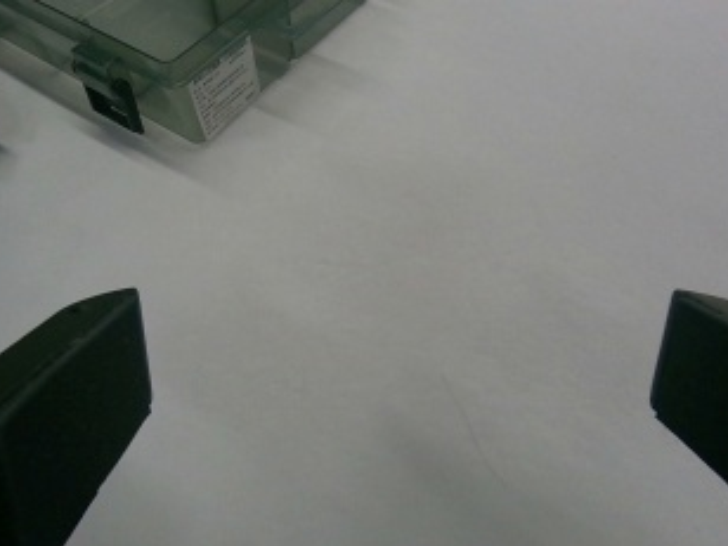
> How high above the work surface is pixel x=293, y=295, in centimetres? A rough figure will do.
Relative to the work surface, the height of pixel x=293, y=295 is 0 cm.
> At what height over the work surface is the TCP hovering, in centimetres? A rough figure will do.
The tool tip's height over the work surface is 6 cm.
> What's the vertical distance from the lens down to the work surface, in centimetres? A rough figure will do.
The camera is 16 cm above the work surface.
